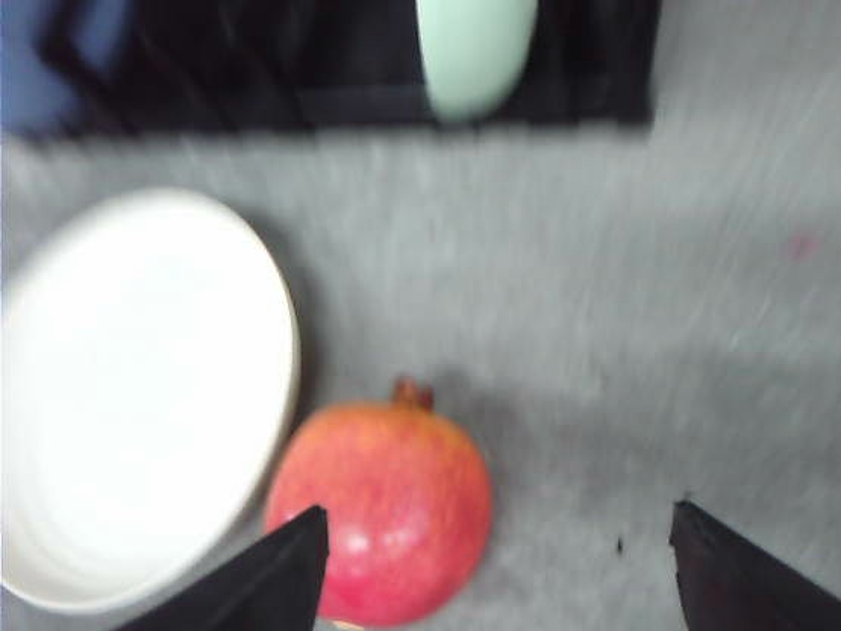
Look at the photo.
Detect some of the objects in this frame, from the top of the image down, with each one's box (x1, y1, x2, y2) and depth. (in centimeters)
- light green object: [417, 0, 536, 121], 22.5 cm
- dark blue object: [3, 0, 661, 135], 36.4 cm
- white bowl: [0, 190, 299, 613], 35.1 cm
- red pomegranate: [265, 378, 491, 628], 21.2 cm

